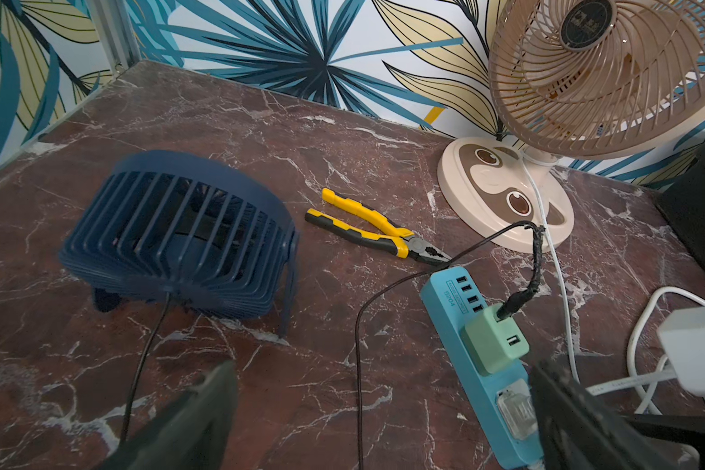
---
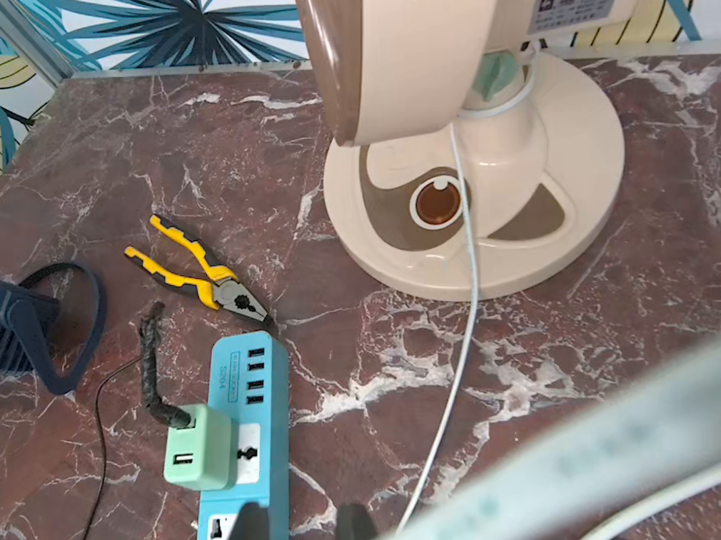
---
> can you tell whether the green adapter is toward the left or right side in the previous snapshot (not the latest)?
right
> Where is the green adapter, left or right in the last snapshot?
left
